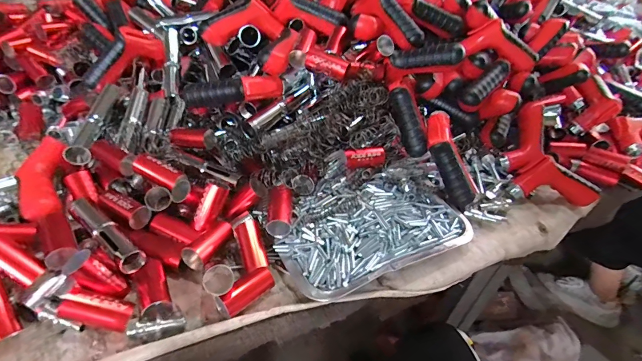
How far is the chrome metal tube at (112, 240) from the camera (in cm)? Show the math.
Edge pixels: (76, 199), (139, 269)
Real span ≈ 10.8 cm
Span in the image = √((139 - 76)² + (269 - 199)²) = 94 px
Focal length ≈ 350 px
Distance = focal length · real span / span in the image = 350 · 10.8 / 94 = 40.2 cm
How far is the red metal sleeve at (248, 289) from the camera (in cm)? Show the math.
Edge pixels: (219, 312), (270, 271)
Real span ≈ 7.3 cm
Span in the image = √((270 - 219)² + (312 - 271)²) = 65 px
Distance = focal length · real span / span in the image = 350 · 7.3 / 65 = 39.3 cm
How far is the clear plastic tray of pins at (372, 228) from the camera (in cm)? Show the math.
Edge pixels: (296, 287), (462, 214)
Real span ≈ 23.9 cm
Span in the image = √((462 - 296)² + (287 - 214)²) = 181 px
Distance = focal length · real span / span in the image = 350 · 23.9 / 181 = 46.2 cm
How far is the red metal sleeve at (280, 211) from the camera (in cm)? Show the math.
Edge pixels: (283, 184), (276, 237)
Real span ≈ 6.7 cm
Span in the image = √((283 - 276)² + (237 - 184)²) = 53 px
Distance = focal length · real span / span in the image = 350 · 6.7 / 53 = 44.2 cm
